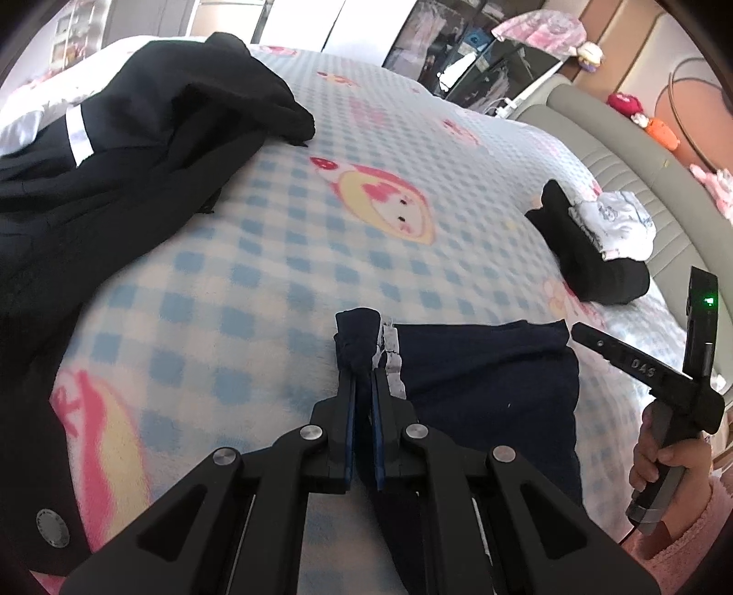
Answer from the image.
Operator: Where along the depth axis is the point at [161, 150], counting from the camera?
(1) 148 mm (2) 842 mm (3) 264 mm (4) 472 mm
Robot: (1)
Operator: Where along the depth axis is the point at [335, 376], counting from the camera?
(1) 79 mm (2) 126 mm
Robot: (2)
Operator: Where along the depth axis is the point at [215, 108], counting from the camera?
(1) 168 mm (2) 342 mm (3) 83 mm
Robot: (1)
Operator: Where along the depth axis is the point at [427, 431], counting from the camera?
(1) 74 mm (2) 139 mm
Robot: (1)
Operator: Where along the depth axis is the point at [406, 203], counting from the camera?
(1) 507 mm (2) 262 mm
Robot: (2)
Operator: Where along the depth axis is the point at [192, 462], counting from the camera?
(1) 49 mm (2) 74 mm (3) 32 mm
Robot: (2)
